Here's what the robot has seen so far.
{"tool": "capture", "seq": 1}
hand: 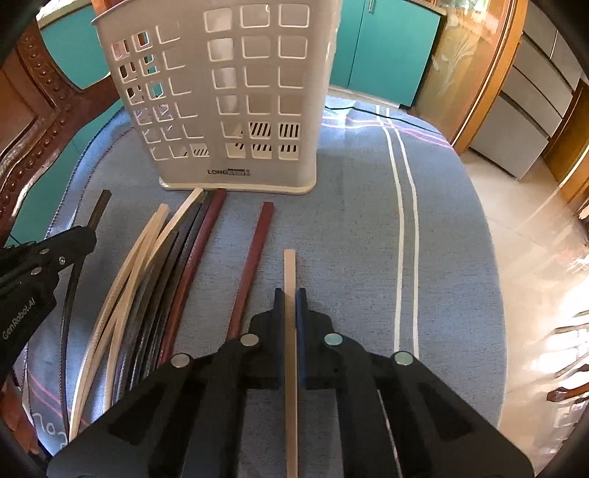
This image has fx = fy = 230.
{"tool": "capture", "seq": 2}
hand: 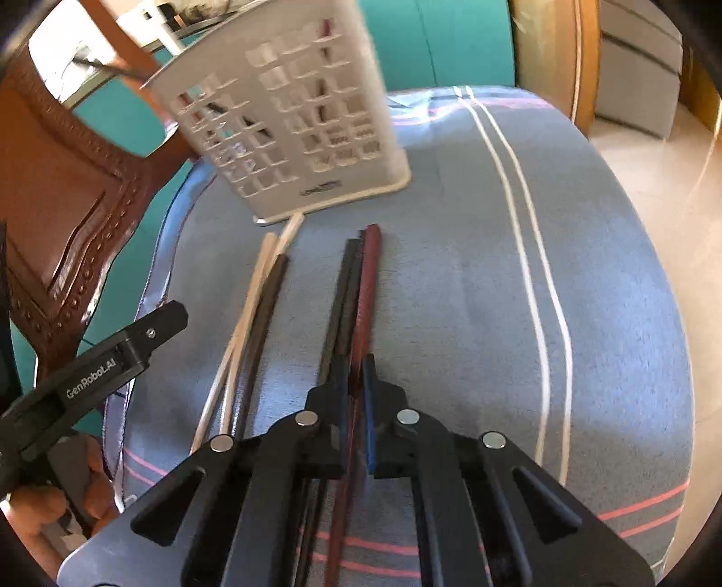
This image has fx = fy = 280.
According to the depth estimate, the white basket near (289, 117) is 13 cm from the camera.
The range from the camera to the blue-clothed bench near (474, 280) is 14 cm.
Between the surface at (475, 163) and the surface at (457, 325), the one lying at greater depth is the surface at (475, 163).
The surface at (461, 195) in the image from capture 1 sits 17 cm from the camera.
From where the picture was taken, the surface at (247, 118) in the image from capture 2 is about 13 cm away.
